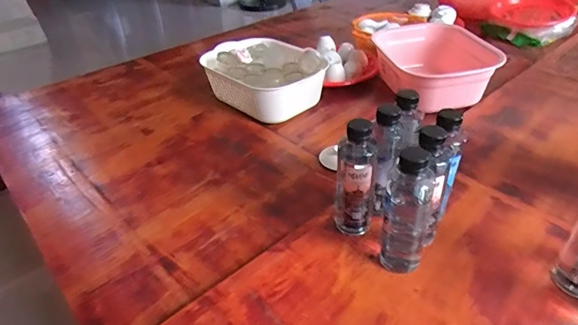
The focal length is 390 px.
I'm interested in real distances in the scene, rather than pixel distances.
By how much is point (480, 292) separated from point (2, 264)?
180.8 cm

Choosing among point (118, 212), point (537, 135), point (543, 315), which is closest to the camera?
point (543, 315)

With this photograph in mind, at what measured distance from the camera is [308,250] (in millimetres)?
554

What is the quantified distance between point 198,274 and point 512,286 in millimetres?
414

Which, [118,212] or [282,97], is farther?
[282,97]

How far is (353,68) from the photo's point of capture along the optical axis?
1.039m

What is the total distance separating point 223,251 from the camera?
0.584m

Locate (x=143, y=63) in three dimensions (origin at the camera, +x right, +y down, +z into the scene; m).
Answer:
(-0.447, -0.304, 1.214)

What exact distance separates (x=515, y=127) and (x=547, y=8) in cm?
63.5

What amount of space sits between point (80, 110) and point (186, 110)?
257mm

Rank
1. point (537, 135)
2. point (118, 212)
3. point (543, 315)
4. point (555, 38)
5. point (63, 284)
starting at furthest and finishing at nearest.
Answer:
point (555, 38) → point (537, 135) → point (118, 212) → point (63, 284) → point (543, 315)

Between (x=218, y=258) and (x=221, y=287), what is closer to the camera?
(x=221, y=287)

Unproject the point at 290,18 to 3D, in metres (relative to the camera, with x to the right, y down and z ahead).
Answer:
(0.004, -0.553, 1.509)

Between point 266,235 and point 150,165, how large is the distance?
1.026 ft

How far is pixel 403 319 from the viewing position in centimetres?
46.6

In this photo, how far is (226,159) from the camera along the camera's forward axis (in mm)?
781

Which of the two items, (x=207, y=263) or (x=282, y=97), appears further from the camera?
(x=282, y=97)

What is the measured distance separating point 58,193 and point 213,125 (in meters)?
0.332

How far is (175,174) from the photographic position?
74.7 centimetres

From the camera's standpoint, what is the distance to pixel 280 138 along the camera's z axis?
83.7 centimetres

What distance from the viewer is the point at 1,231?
5.201ft

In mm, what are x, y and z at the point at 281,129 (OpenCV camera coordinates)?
(-16, -72, 861)

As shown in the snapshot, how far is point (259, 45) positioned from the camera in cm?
100.7
